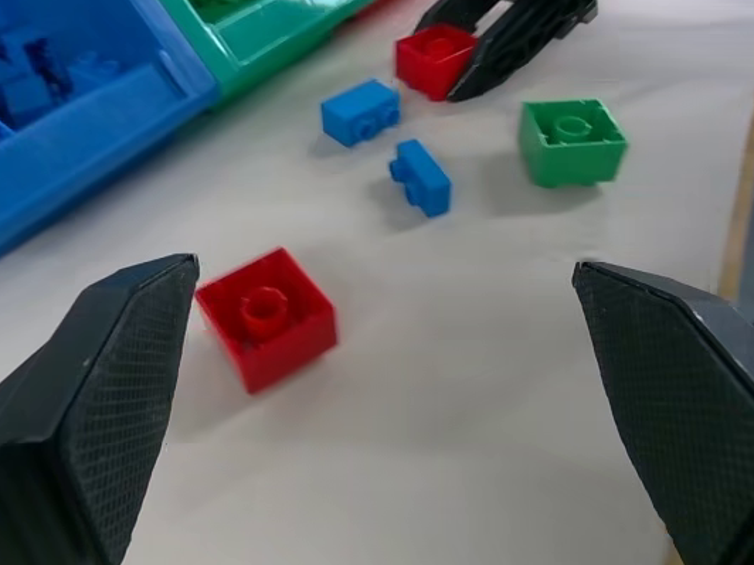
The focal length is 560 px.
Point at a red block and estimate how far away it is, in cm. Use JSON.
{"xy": [267, 310], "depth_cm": 17.6}
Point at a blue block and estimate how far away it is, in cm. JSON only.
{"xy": [362, 112], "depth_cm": 25.4}
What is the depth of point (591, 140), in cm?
23.0
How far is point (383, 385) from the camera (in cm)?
17.0
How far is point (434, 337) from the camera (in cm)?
18.1
